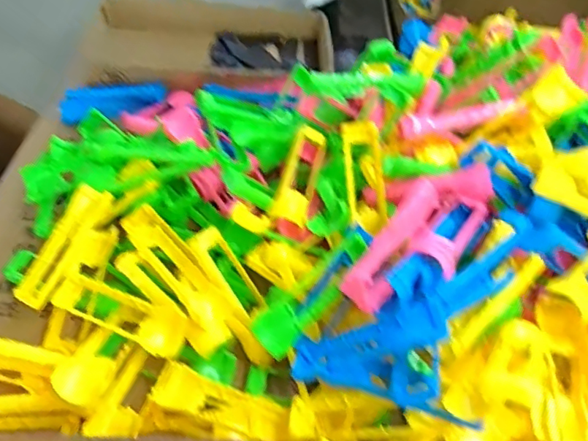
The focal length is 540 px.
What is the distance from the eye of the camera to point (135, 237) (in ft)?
2.177

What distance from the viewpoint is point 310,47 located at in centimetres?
109.4

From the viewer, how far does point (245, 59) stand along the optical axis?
1050 mm

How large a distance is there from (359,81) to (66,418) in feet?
1.757

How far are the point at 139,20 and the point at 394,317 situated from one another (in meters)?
0.798

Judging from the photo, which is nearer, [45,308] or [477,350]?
[477,350]

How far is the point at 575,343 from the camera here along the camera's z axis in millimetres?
553

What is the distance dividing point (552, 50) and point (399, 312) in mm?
438

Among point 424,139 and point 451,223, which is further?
point 424,139

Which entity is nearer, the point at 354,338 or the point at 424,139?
the point at 354,338

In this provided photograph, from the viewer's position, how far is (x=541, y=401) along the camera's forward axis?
1.796 feet

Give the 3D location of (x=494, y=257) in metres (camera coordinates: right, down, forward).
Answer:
(0.221, 0.041, 0.592)

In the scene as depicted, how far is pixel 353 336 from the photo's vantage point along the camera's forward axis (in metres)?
0.534

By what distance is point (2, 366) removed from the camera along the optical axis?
22.91 inches

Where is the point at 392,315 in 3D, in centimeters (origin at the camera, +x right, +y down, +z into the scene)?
(9.5, 9.1, 51.7)

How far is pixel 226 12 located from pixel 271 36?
99 millimetres

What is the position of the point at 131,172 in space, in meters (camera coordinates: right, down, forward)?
(-0.213, -0.063, 0.707)

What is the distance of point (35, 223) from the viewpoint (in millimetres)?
709

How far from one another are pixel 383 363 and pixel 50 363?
32.9 cm

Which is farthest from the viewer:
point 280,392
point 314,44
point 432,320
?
point 314,44

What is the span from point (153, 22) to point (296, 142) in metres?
0.486

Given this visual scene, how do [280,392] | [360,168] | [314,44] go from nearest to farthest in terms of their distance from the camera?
1. [280,392]
2. [360,168]
3. [314,44]

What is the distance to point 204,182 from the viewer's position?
73.9 cm
